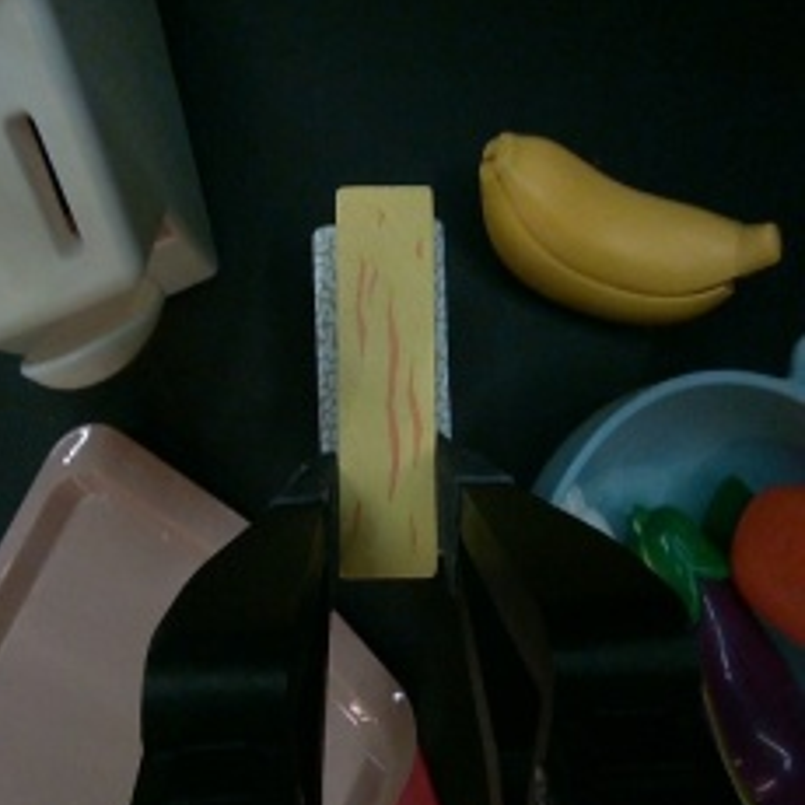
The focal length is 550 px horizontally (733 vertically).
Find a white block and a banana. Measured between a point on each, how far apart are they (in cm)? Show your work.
White block: pixel (33, 155), depth ≈ 8.2 cm
Banana: pixel (628, 225), depth ≈ 16.7 cm
Offset in the image plane ≈ 13.2 cm
Depth offset = 16.7 - 8.2 = 8.5 cm
Straight-line distance = sqrt(offset in the image plane^2 + depth offset^2) = sqrt(13.2^2 + 8.5^2) = 15.7 cm
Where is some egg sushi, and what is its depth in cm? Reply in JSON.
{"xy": [383, 330], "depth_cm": 12.6}
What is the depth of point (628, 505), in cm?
18.5
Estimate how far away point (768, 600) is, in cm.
16.2
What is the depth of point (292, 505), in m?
0.110
